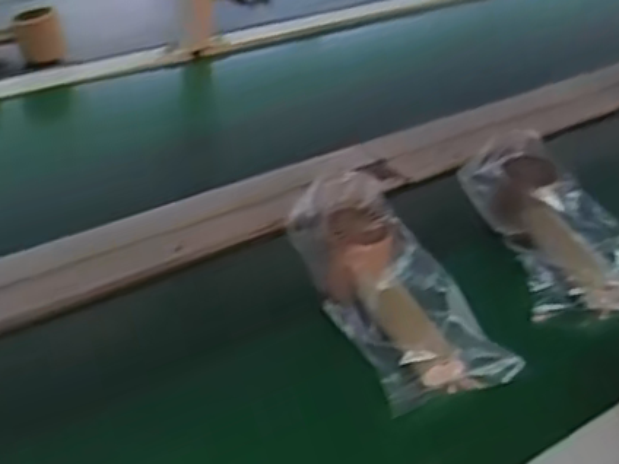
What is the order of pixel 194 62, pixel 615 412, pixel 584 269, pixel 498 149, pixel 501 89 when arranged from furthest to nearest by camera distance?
pixel 194 62 > pixel 501 89 > pixel 498 149 > pixel 584 269 > pixel 615 412

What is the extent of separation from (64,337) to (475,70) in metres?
0.56

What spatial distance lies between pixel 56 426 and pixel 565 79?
0.65m

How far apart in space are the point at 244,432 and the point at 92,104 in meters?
0.56

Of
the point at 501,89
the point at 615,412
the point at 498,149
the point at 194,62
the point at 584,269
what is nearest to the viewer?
the point at 615,412

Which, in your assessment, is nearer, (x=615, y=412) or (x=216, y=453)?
(x=615, y=412)

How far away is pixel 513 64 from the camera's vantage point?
3.264 ft

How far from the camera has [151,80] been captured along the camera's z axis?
3.771ft

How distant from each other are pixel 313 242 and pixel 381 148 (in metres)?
0.25

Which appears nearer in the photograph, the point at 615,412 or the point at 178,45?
the point at 615,412

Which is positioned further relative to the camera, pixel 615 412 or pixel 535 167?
pixel 535 167

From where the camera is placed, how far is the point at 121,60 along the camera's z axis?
107.4cm

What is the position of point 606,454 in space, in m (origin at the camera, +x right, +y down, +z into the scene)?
(0.195, 0.146, 0.567)

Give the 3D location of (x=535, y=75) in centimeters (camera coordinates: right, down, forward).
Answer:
(25.7, -17.9, 98.5)

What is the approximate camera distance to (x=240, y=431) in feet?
2.53

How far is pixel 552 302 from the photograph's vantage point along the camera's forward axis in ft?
2.22

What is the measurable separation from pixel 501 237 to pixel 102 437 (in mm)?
408

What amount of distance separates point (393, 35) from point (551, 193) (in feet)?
1.33

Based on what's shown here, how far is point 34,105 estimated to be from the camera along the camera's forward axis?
110.7 centimetres

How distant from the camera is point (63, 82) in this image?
104.6 centimetres

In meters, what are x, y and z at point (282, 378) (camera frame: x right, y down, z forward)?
(-0.024, 0.130, 0.761)

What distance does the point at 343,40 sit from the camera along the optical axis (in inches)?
43.39

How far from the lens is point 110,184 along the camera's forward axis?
47.94 inches
